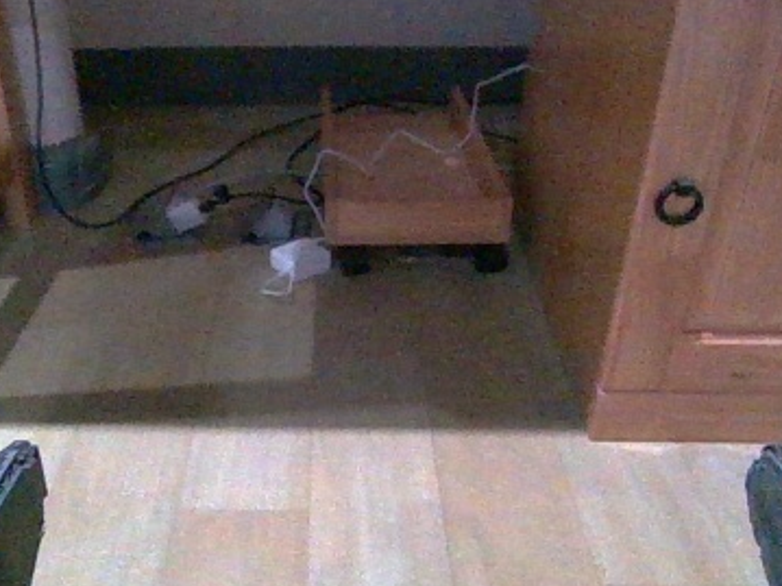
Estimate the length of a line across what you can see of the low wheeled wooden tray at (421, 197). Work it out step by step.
Real size ≈ 25.1 cm
Edges: (323, 168), (495, 166)
Size in pixels = √((495 - 323)² + (168 - 166)²) = 172 px
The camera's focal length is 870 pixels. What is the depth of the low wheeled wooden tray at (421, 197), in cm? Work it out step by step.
Distance = focal length · real size / size in pixels = 870 · 25.1 / 172 = 127.0 cm
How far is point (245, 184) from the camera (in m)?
1.421
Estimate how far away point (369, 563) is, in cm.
77.5
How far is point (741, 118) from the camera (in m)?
0.736
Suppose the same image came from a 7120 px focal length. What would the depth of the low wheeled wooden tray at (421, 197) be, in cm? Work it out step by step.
Distance = focal length · real size / size in pixels = 7120 · 25.1 / 172 = 1039.0 cm
